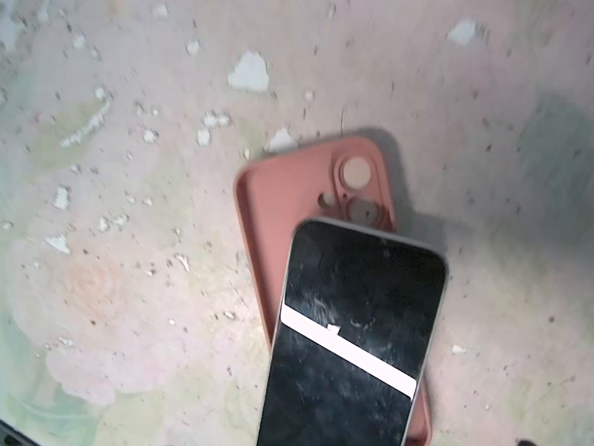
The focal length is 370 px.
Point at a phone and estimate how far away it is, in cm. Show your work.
Position in the image: (366, 279)
Endpoints: (271, 360), (415, 397)
Apparent size = sqrt((415 - 271)^2 + (397 - 360)^2) = 149 px
Physical size ≈ 6.9 cm
Distance = focal length * physical size / apparent size = 370 * 6.9 / 149 = 17.1 cm
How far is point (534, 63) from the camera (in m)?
0.161
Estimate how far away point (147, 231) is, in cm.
20.1
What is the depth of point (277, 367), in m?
0.178
